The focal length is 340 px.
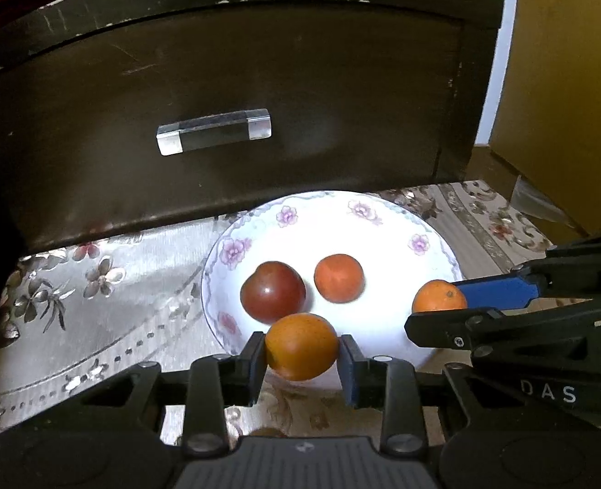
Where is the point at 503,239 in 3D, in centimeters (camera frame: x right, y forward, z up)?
(20.2, 29.7, 0.7)

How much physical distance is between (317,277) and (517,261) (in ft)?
0.646

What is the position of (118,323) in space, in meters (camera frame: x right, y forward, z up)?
(-0.142, 0.234, -0.060)

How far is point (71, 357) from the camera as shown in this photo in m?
0.208

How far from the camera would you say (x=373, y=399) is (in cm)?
9.9

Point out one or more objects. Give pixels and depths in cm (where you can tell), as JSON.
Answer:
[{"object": "small orange fruit", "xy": [339, 277], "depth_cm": 22.9}, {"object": "dark red tomato", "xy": [272, 291], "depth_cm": 21.0}, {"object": "white flowered plate", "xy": [392, 218], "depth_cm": 27.9}, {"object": "clear handle", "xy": [214, 130]}]

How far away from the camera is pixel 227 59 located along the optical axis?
9.00 inches

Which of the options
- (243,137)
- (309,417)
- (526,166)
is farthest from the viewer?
(526,166)

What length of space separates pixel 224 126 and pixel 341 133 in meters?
0.108

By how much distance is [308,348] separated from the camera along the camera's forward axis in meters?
0.132

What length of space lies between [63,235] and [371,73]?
329mm

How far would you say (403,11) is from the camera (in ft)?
0.744

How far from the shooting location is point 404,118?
11.82 inches

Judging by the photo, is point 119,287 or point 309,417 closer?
point 309,417

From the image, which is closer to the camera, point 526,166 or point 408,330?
point 408,330

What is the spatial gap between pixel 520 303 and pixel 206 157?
0.257m

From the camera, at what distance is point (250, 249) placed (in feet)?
0.888

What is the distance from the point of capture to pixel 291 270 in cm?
22.1
